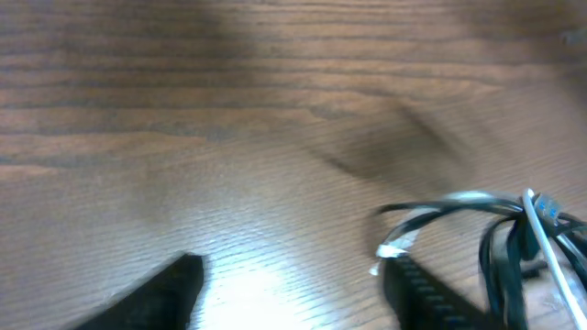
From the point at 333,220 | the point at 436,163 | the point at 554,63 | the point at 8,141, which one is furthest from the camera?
the point at 554,63

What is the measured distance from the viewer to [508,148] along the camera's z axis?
0.967 ft

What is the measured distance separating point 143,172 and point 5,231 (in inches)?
3.06

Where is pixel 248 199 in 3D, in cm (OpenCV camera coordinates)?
(-3.4, 2.4, 21.1)

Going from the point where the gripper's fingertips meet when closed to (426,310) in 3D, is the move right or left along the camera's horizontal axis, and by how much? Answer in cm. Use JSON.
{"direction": "right", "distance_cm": 3.2}

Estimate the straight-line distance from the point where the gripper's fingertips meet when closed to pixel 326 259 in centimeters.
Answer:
14.2

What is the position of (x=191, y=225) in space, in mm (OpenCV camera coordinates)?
(-70, 40, 198)

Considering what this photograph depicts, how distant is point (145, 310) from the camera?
63 mm

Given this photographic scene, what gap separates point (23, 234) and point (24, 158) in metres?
0.04

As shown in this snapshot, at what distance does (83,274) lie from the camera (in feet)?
0.58

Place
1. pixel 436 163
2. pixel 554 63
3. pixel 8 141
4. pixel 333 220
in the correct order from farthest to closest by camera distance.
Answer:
pixel 554 63
pixel 436 163
pixel 333 220
pixel 8 141

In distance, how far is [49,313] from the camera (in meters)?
0.17

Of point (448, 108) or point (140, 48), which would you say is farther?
point (448, 108)

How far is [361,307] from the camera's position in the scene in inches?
9.45

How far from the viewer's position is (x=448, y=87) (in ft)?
0.89

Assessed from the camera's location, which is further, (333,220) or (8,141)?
(333,220)

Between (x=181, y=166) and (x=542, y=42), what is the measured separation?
1.243 ft

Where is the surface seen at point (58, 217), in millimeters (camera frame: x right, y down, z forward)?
(-141, 31, 175)

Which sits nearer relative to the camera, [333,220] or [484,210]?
[333,220]

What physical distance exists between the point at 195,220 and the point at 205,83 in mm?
93

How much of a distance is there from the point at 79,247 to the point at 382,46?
261 millimetres

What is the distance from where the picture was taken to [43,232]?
17.2cm

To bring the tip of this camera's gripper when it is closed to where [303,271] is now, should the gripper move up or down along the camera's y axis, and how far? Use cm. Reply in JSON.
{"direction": "down", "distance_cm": 4.6}

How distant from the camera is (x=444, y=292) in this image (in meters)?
0.07

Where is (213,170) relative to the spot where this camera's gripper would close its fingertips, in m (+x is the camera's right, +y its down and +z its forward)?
(-0.055, -0.031, 0.108)

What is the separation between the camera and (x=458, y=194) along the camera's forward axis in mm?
273

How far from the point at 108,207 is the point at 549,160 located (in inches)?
16.12
